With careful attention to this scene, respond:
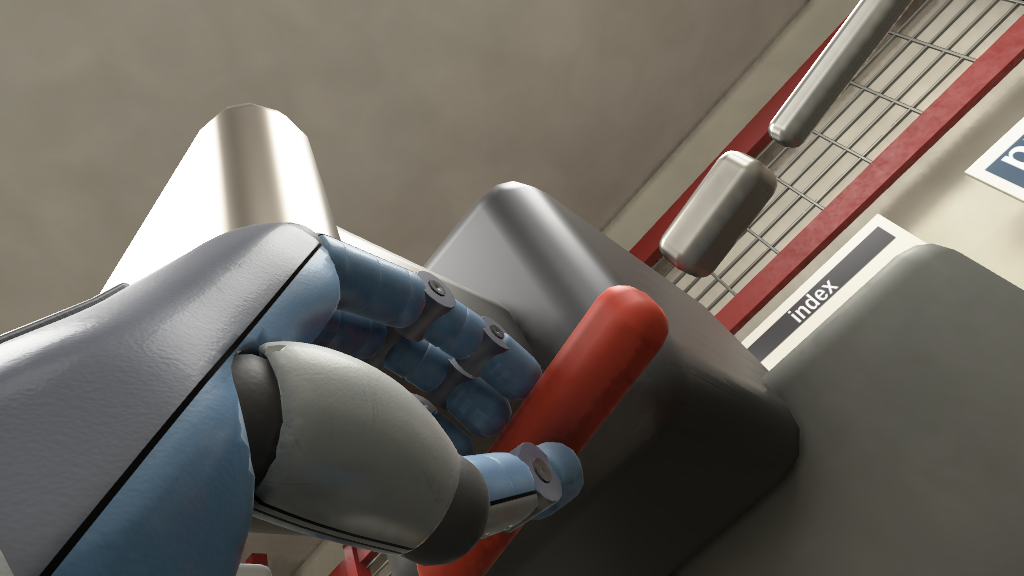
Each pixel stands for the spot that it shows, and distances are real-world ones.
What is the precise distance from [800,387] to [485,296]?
261 millimetres

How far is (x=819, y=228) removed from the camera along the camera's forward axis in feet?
8.779

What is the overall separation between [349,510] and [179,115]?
2892mm

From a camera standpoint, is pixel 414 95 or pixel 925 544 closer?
pixel 925 544

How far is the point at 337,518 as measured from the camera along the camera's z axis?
0.263ft

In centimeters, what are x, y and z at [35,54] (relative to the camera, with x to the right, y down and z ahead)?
(-179.4, -87.9, 217.2)

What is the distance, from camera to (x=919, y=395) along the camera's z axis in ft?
1.313

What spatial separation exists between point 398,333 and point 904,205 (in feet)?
10.313

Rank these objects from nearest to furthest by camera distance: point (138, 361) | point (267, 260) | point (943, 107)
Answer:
point (138, 361) < point (267, 260) < point (943, 107)

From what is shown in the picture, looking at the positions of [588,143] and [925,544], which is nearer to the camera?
[925,544]

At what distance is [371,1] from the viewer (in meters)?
2.506

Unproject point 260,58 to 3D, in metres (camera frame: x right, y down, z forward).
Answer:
(-1.078, -0.984, 2.473)

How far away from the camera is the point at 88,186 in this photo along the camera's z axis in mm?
2514

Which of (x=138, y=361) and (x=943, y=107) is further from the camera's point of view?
(x=943, y=107)

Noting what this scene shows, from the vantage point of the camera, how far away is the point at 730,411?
35.9cm

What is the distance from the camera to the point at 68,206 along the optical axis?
2531 millimetres

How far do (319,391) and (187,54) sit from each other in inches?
110.30

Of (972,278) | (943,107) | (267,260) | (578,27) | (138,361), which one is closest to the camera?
(138,361)

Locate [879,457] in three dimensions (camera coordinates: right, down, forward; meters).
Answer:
(0.257, 0.119, 0.403)

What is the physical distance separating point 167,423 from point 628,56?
342.5 cm

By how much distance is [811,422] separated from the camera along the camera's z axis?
0.441m

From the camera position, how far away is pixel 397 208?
317.7 centimetres

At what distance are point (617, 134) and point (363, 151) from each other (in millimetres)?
1504
